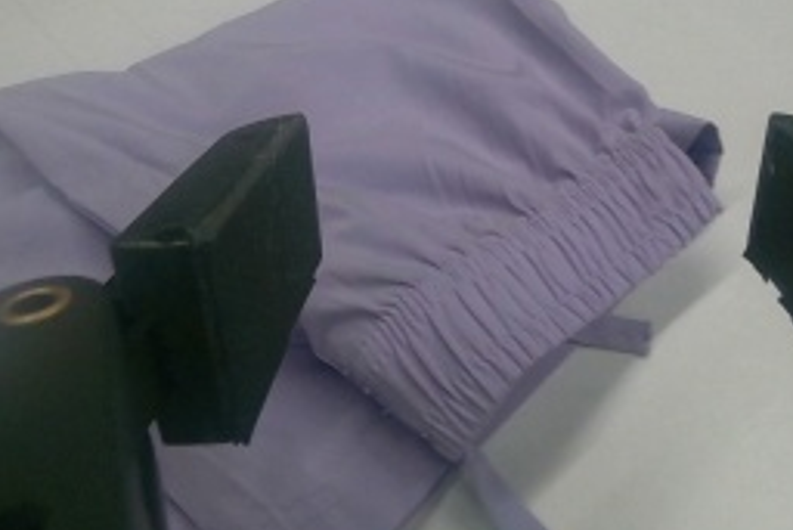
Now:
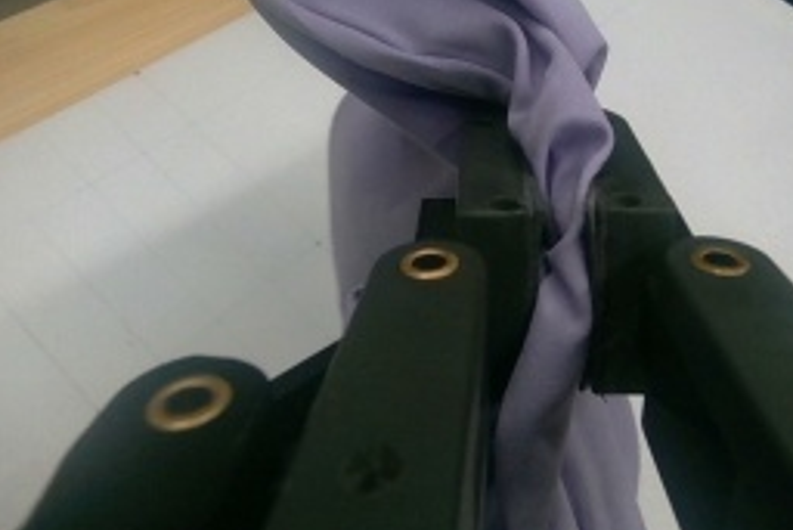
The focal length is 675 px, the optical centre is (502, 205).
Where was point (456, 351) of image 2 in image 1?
on the gripper
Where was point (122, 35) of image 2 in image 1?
out of view
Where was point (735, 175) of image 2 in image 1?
[783, 49]
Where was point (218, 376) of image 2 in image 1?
on the gripper
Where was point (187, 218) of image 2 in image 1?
[61, 73]
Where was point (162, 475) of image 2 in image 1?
on the gripper
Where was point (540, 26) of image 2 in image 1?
moved
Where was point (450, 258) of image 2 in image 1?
on the gripper
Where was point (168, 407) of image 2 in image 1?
on the gripper
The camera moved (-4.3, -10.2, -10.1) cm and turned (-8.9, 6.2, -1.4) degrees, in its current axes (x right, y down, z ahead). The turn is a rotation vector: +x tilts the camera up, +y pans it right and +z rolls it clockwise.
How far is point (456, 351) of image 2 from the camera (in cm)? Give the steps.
Same point in image 1: it moves with the camera, so can't triangulate
Depth ≈ 6.4 cm
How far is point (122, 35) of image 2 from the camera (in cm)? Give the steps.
Same point in image 1: out of view, so can't triangulate
Depth ≈ 40.3 cm
